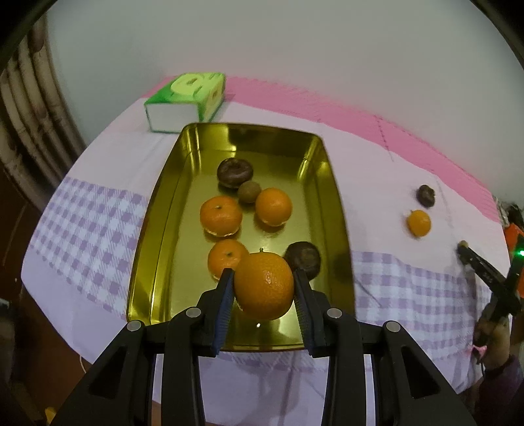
**Want the gold tray @ (170,275) closer to the image centre? Push it from which side, left or right?**
left

**To bring the camera into contact with one of the dark fruit @ (303,255) or the orange @ (264,287), which needs less travel?**
the orange

